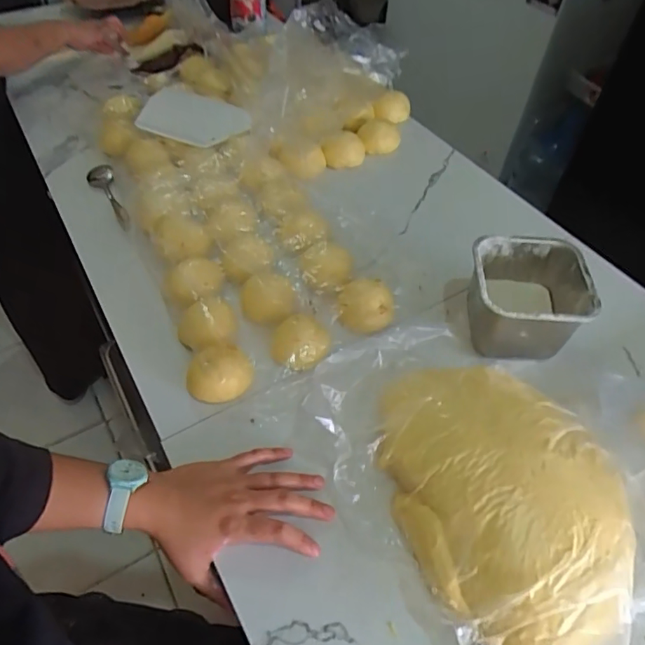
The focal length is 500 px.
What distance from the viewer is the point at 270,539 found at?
0.42 m

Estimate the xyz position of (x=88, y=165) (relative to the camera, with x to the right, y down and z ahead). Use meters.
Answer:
(-0.361, -0.242, 0.774)

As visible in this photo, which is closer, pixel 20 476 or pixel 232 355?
pixel 20 476

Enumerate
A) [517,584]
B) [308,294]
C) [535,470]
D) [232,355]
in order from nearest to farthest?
[517,584] → [535,470] → [232,355] → [308,294]

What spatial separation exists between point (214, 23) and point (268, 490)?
37.78 inches

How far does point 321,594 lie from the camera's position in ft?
1.36

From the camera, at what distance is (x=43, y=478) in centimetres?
40.0

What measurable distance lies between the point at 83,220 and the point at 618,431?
0.70 metres

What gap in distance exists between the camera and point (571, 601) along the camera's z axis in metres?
0.36

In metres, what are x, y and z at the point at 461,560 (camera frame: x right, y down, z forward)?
(0.108, 0.184, 0.388)

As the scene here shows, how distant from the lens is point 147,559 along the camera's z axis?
1147mm

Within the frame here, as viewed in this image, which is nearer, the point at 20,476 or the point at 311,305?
the point at 20,476

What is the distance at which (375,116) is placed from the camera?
81.2 centimetres

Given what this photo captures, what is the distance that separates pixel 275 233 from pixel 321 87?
1.006 ft

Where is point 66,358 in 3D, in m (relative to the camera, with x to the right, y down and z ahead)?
(-0.694, 0.098, 1.359)

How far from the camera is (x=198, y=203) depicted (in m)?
0.66

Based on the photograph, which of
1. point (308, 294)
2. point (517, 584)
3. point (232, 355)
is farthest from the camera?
point (308, 294)

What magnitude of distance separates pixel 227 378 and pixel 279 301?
4.19 inches

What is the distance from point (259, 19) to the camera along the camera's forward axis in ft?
3.43

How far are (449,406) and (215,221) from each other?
14.69 inches

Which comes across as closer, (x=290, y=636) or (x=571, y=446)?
(x=290, y=636)

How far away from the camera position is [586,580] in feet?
1.21

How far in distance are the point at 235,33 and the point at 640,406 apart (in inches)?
40.60
